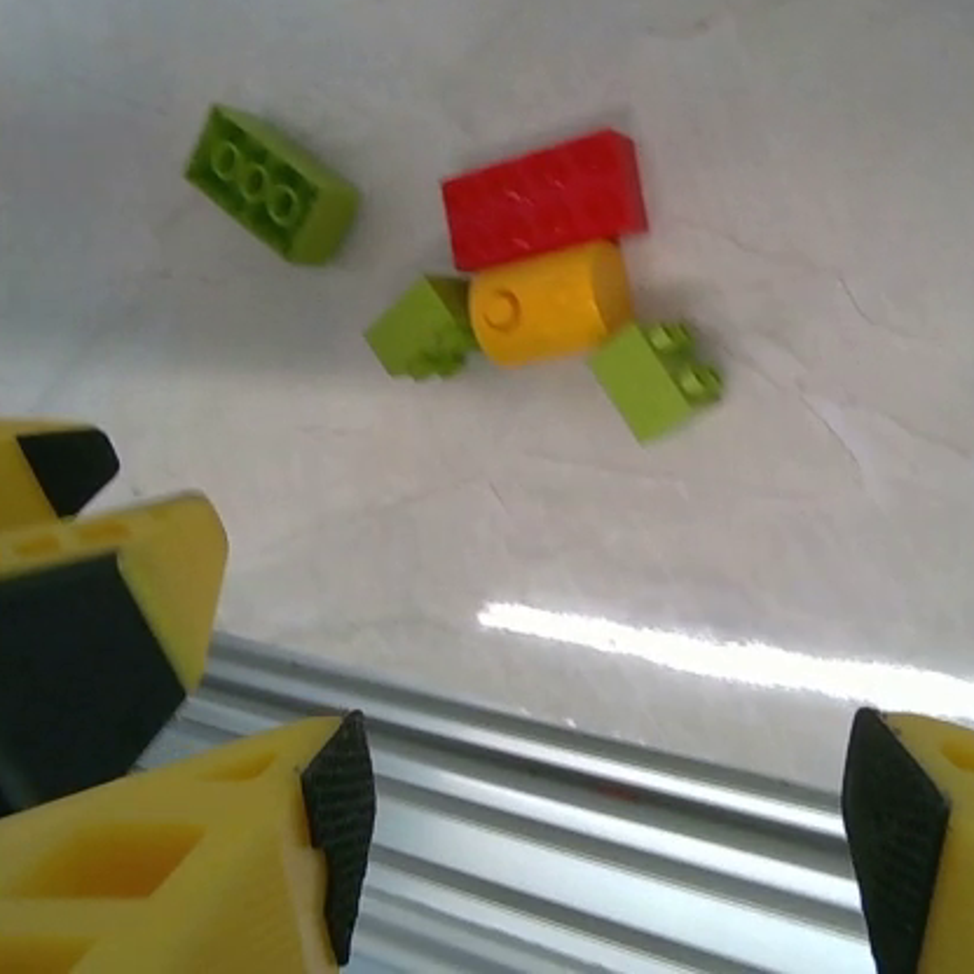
Input: Suppose the green brick at x=251, y=167 got nudged directly away from the studded yellow block at x=551, y=305. Would it move to the right or left in the image?
Output: left
Input: Suppose this picture is shown in an ordinary, unmirrored preview. Does the green brick at x=251, y=167 appear on the right or left side of the studded yellow block at x=551, y=305?
Output: left
